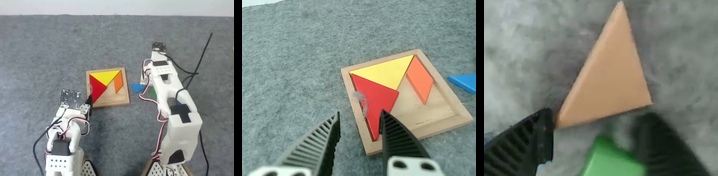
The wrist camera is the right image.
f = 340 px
Is the tan triangle @ 610,70 less than 6 cm from the camera? no
Hey, which is nearer the camera, the point at 510,150 or the point at 565,169? the point at 510,150
what's the real distance the point at 693,107 to the point at 530,76
A rough figure will do. ~6 cm
